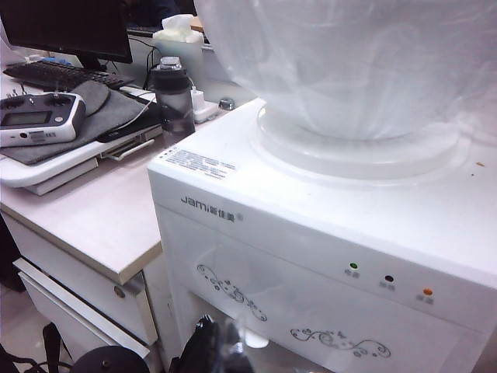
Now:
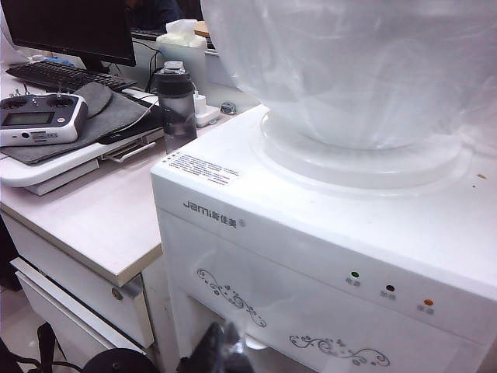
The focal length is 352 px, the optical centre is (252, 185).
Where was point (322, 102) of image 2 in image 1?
[317, 93]
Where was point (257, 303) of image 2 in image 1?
[257, 297]
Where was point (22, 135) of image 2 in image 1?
[21, 135]
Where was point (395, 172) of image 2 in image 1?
[393, 162]
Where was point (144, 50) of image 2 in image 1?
[141, 46]
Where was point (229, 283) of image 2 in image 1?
[229, 277]
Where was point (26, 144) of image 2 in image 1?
[24, 145]
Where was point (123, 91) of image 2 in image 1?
[121, 88]
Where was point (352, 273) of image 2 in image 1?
[351, 264]
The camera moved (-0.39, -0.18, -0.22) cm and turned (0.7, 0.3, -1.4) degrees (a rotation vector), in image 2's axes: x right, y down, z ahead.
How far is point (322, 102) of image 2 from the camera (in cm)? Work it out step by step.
In image 1: (317, 93)
Lens distortion: small
Corrected for the turn = (317, 93) rotated by (-0.7, -0.3, 1.4) degrees = (317, 99)
Disparity in x = 317 - 322 = -5 px, too small to triangulate
Estimated depth ≈ 24.7 cm
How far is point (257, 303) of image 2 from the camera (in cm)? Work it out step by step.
In image 1: (257, 297)
Lens distortion: small
Corrected for the turn = (257, 297) rotated by (-0.7, -0.3, 1.4) degrees = (252, 302)
Disparity in x = 252 - 257 = -5 px, too small to triangulate
Estimated depth ≈ 32.4 cm
